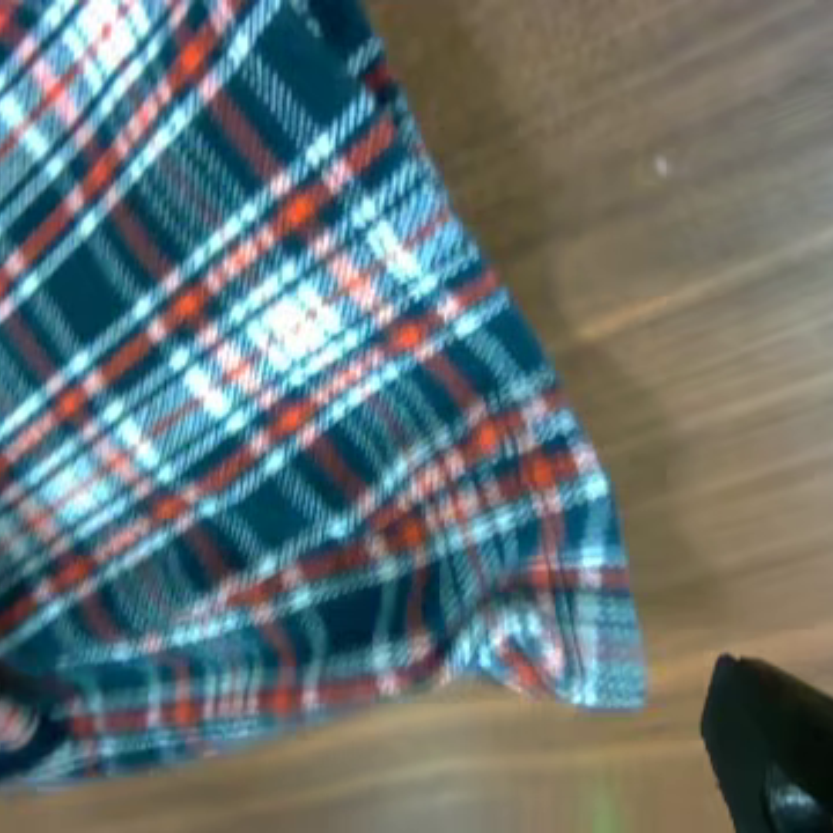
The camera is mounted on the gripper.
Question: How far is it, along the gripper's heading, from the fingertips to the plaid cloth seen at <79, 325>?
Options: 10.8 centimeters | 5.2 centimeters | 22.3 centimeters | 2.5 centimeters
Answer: 10.8 centimeters

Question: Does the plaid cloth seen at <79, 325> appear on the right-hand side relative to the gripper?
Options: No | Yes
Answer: No

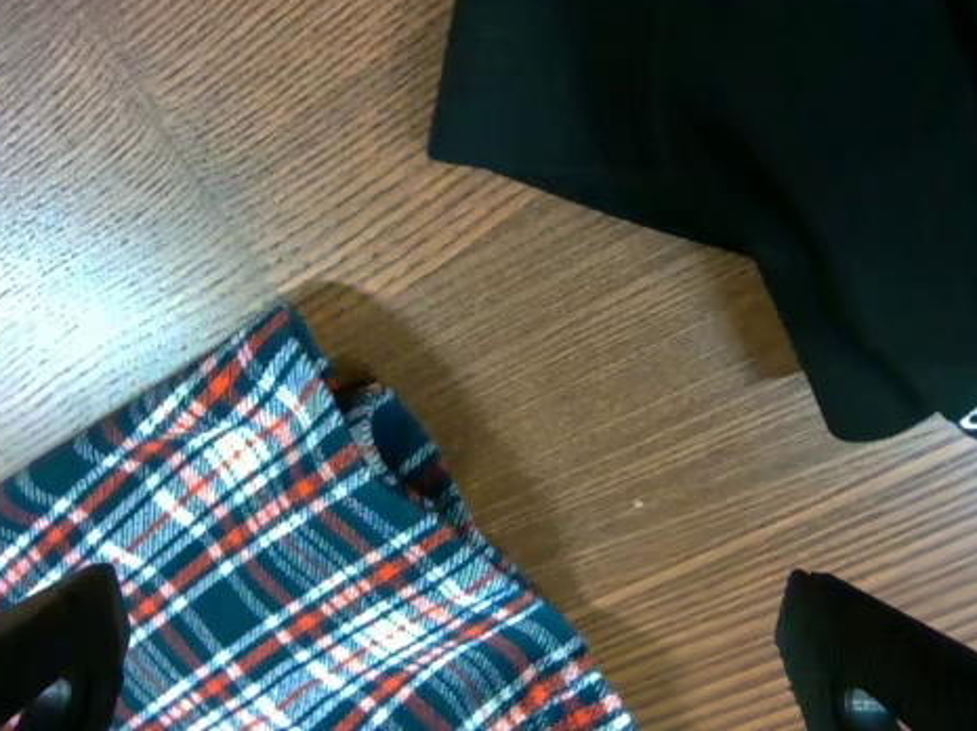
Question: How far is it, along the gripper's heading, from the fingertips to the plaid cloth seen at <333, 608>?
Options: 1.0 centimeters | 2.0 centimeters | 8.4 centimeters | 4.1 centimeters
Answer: 8.4 centimeters

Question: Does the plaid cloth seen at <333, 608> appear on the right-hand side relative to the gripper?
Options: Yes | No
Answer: No

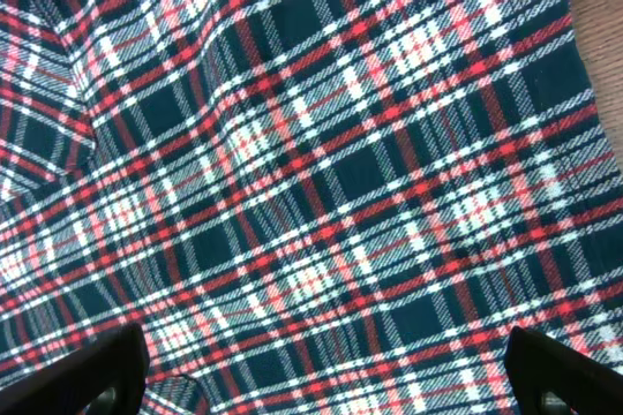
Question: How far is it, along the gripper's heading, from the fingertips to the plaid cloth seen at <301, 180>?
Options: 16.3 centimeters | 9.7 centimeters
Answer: 9.7 centimeters

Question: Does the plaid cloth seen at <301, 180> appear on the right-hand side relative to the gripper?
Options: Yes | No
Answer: No

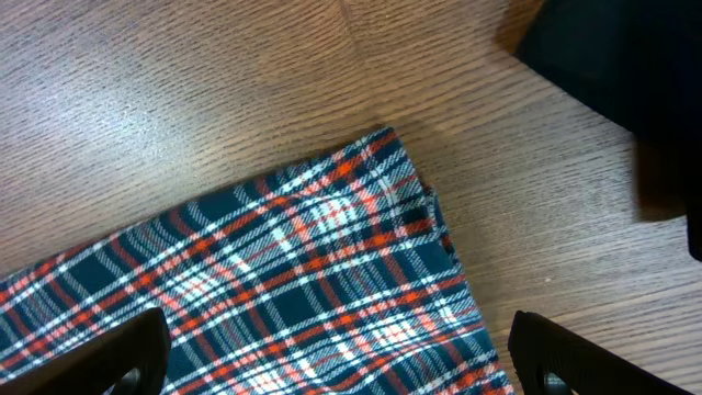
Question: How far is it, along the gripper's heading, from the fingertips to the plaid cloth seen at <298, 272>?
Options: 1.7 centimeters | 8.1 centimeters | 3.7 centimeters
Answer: 8.1 centimeters

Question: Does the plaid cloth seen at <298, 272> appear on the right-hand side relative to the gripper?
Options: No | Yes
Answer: No

